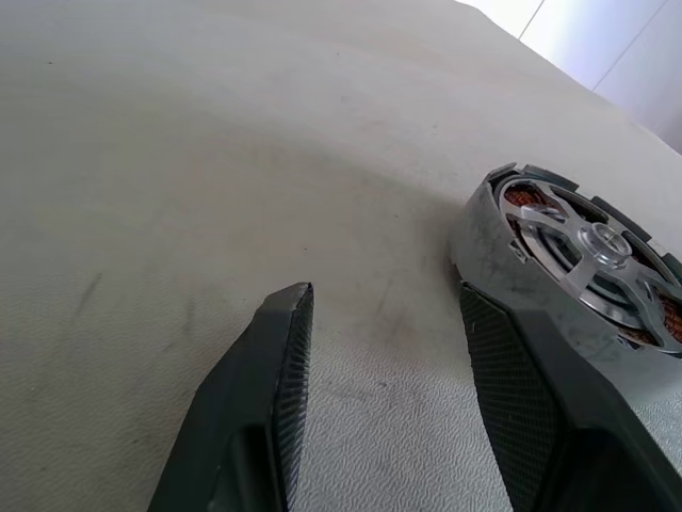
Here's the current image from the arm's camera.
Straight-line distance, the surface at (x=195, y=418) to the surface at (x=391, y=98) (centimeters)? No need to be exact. 25 cm
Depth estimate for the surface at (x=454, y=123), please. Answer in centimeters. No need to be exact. 28 cm
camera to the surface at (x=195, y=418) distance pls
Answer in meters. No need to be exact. 0.06 m
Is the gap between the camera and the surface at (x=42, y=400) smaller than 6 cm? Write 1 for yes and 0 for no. 0
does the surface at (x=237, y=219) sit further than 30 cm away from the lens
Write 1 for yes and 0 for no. 0
